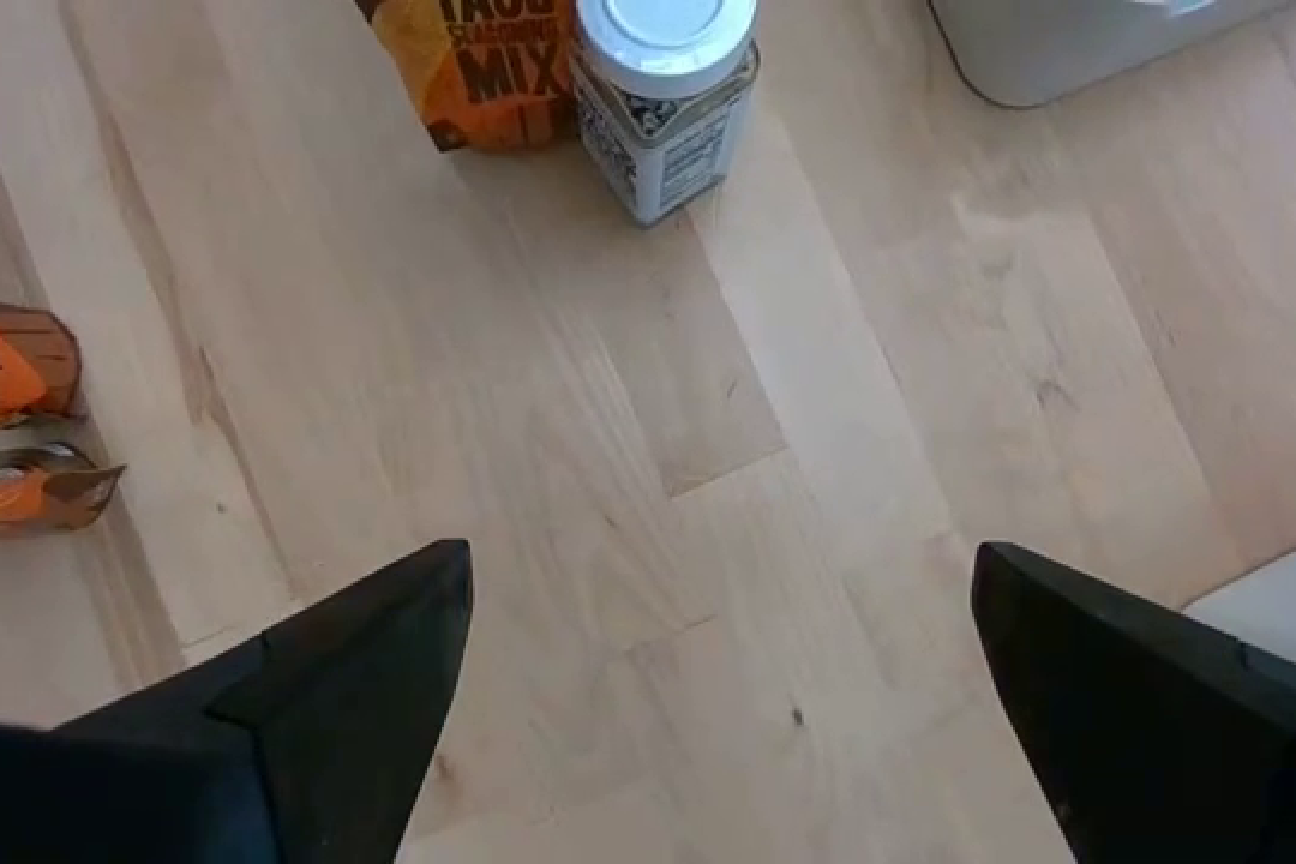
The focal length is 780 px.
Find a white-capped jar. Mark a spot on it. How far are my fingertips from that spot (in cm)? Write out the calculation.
Where the fingertips would meet: pixel (724, 567), depth ≈ 10.9 cm
White-capped jar: pixel (663, 56), depth ≈ 18.5 cm
Forward = object depth - fingertip depth = 18.5 - 10.9 = 7.6 cm
Right of the fingertips ≈ -0.7 cm
Down from the fingertips ≈ -10.9 cm
Distance = √(forward² + right² + down²) = √(7.6² + (-0.7)² + (-10.9)²) = 13.3 cm
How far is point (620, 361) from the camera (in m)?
0.29
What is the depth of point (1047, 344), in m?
0.29
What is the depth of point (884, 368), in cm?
28.9
